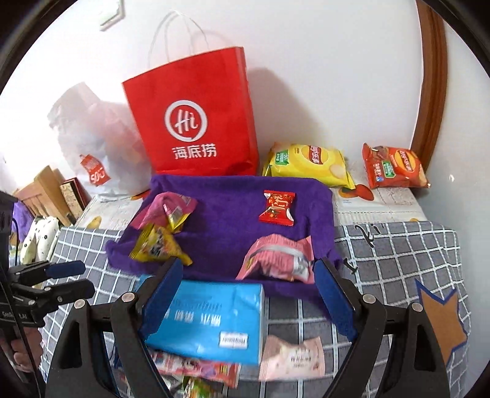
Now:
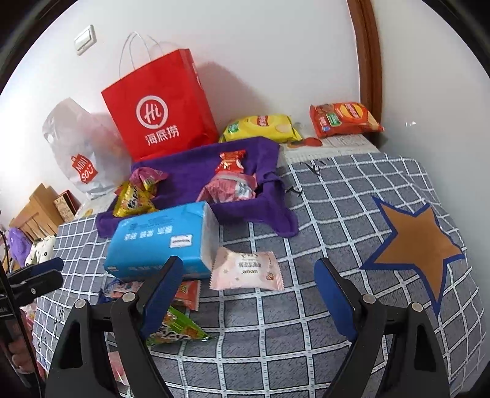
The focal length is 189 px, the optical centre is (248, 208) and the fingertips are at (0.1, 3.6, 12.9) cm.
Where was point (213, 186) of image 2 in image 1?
[269, 261]
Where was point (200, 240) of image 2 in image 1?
[258, 344]
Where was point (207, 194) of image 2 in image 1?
[258, 266]
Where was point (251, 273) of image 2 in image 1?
[302, 367]
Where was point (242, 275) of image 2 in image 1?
[293, 369]
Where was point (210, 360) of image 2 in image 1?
out of view
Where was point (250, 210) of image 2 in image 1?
[306, 294]
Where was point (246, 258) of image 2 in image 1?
[299, 353]
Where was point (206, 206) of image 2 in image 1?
[262, 292]
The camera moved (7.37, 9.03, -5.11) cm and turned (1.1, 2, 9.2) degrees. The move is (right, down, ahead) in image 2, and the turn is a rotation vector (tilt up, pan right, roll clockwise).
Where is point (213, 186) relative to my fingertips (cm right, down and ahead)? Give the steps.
Match in image 1: (269, 261)
Lens distortion: small
With the camera's turn undone = (269, 261) rotated by (-1.1, -2, -9.2) degrees = (271, 261)
Disparity in y = 261 − 186 = 75 px
Pixels from centre = 261 − 208 = 53 px
Depth = (focal length × move down − pixels from centre × move ahead) ÷ disparity = (189 × 9.03 − 53 × (-5.11)) ÷ 75 = (1706.67 − (-270.83)) ÷ 75 = 1977.5 ÷ 75 = 26.4 cm
Right of the camera = (x − centre x) × depth ÷ focal length = (213 − 248) × 26.4 ÷ 189 = -4.9 cm
Down from the camera = (y − centre y) × depth ÷ focal length = (186 − 208) × 26.4 ÷ 189 = -3.1 cm
Offset = (right, down, depth) − fingertips = (-4.9, -3.1, 26.4) − (0.1, 3.6, 12.9) = (-5.0, -6.7, 13.5) cm
Between the fingers? no
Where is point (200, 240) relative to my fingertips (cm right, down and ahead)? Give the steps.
Match in image 1: (258, 344)
Lens distortion: too large to triangulate
Depth by eye ≈ 19.0 cm
Right of the camera ≈ -5.0 cm
Down from the camera ≈ 3.3 cm
Offset = (right, down, depth) − fingertips = (-5.0, 3.3, 19.0) − (0.1, 3.6, 12.9) = (-5.1, -0.3, 6.1) cm
Between the fingers? no
